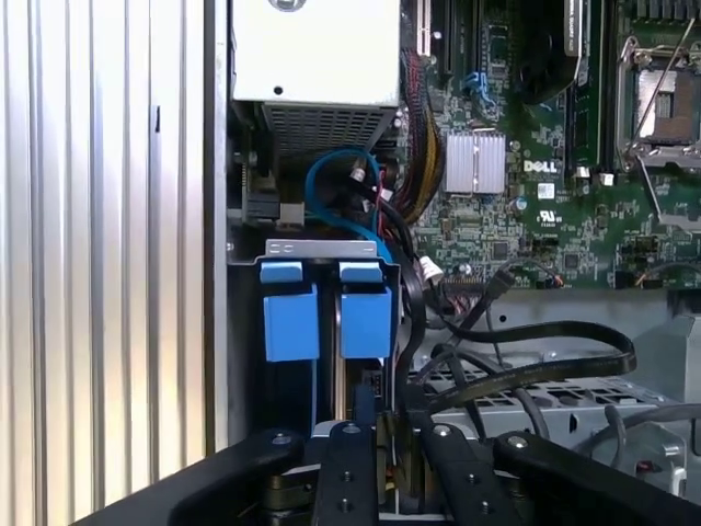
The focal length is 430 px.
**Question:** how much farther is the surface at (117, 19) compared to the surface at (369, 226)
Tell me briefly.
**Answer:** Approximately 3.0 in.

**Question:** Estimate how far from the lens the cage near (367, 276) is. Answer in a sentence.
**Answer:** I'd say 6.8 in.

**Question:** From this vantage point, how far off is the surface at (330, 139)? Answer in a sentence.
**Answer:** The camera is 8.2 in from the surface at (330, 139).

